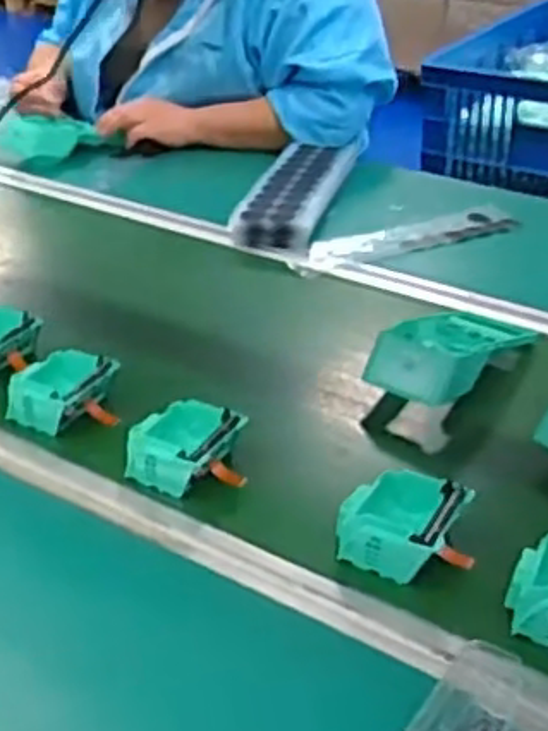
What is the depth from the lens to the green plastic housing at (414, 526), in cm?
70.1
